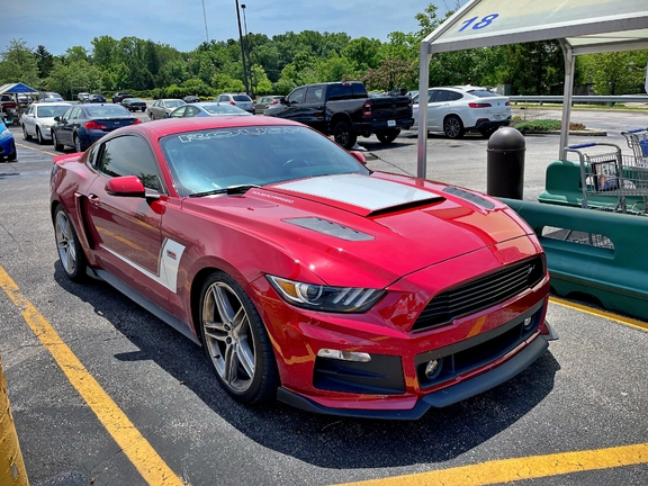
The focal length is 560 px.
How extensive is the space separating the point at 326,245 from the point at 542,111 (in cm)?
3308

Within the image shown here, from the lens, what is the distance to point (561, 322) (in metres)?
4.20

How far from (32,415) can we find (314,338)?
1788mm

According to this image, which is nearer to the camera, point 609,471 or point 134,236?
point 609,471

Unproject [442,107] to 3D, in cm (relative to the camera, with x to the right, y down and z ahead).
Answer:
(397, -453, 1881)

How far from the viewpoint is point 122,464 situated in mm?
2792

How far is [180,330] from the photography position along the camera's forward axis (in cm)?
371

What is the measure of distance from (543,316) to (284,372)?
1604mm

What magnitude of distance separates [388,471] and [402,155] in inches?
524

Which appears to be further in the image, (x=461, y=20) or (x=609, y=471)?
(x=461, y=20)

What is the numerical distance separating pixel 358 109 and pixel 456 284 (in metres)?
14.4

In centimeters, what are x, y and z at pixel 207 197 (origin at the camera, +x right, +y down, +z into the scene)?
(-76, -30, 369)

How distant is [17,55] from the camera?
76210 millimetres

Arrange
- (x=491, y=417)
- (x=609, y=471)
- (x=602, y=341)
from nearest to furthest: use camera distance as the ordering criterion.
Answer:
(x=609, y=471) → (x=491, y=417) → (x=602, y=341)

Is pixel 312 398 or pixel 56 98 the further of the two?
pixel 56 98

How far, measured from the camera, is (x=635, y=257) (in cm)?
419

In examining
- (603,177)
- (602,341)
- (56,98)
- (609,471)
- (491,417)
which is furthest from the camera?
(56,98)

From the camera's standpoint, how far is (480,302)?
2.85m

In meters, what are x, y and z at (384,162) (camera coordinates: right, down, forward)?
(1.50, -2.00, 14.00)

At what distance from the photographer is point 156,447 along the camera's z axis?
2.90 meters

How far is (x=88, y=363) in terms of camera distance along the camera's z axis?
12.6 feet

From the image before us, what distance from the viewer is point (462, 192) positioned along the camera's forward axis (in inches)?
152

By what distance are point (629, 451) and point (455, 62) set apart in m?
32.0
